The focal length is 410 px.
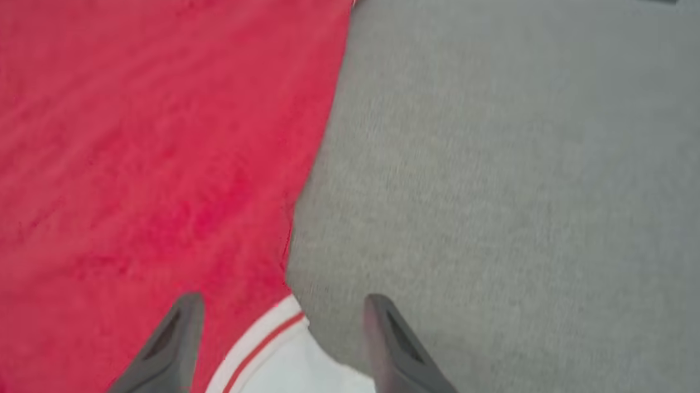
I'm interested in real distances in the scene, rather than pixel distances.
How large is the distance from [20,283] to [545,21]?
1.303 ft

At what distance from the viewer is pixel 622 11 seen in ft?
1.147

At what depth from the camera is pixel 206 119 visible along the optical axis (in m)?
0.266

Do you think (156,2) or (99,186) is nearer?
(99,186)

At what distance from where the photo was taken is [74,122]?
263 mm

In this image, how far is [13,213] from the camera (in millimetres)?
226

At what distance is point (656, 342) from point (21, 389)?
332 millimetres

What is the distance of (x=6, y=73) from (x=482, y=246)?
361 mm

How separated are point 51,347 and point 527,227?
273 mm

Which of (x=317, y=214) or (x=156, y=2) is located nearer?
(x=317, y=214)

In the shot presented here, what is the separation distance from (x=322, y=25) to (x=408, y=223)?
0.160 meters

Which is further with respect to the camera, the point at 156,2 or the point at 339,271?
the point at 156,2

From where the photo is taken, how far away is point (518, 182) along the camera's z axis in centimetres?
26.1

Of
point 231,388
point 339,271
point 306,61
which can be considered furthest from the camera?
point 306,61

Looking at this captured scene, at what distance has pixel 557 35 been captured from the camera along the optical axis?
0.328 metres

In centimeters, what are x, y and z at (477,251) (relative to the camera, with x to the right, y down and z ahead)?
(6.9, 3.1, 23.9)

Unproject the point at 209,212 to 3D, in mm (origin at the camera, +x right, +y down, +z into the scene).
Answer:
(-83, 9, 234)

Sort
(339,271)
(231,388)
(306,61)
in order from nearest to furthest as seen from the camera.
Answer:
(231,388), (339,271), (306,61)

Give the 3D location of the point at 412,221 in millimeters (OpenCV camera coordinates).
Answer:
(35, 15, 245)

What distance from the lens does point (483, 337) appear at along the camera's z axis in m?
0.219

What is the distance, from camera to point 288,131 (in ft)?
0.861

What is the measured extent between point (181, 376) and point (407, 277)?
16.5 cm

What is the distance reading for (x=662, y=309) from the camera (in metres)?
0.234
